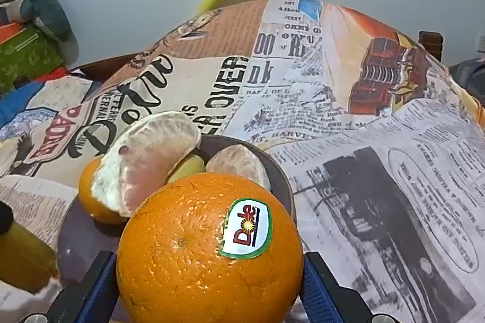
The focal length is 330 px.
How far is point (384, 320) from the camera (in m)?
0.071
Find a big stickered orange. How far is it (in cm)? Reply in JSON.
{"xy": [209, 260], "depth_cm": 8.8}
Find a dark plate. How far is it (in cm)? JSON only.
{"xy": [82, 238], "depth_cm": 26.3}
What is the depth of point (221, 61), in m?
0.506
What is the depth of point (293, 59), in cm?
48.1
